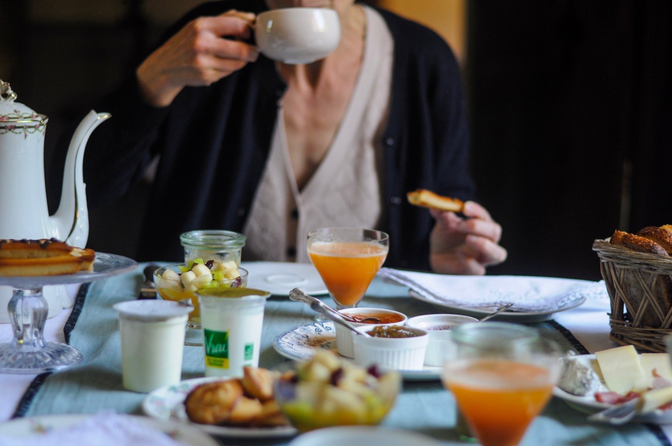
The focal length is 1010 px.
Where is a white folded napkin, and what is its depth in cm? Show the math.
Position in the image: (497, 290)
Edge pixels: (378, 272), (606, 294)
Span in the image = √((606 − 378)² + (294 − 272)²) = 229 px
Real span ≈ 29.8 cm
Distance from the camera = focal length × real span / span in the image = 1010 × 29.8 / 229 = 131.4 cm
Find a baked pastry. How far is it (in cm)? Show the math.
Position in the image: (236, 402)
Edge pixels: (184, 404), (273, 399)
Span in the image = √((273 − 184)² + (404 − 399)²) = 89 px
Real span ≈ 7.7 cm
Distance from the camera = focal length × real span / span in the image = 1010 × 7.7 / 89 = 87.4 cm
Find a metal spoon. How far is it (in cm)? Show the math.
Position in the image: (338, 313)
Edge pixels: (290, 293), (379, 323)
Span in the image = √((379 − 290)² + (323 − 293)²) = 94 px
Real span ≈ 10.3 cm
Distance from the camera = focal length × real span / span in the image = 1010 × 10.3 / 94 = 110.7 cm
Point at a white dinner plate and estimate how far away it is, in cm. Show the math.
Position in the image: (501, 315)
Edge pixels: (408, 294), (580, 304)
Span in the image = √((580 − 408)² + (304 − 294)²) = 172 px
Real span ≈ 20.8 cm
Distance from the camera = focal length × real span / span in the image = 1010 × 20.8 / 172 = 122.1 cm
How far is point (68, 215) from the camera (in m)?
1.21
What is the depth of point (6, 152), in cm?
112.6
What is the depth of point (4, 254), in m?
0.99
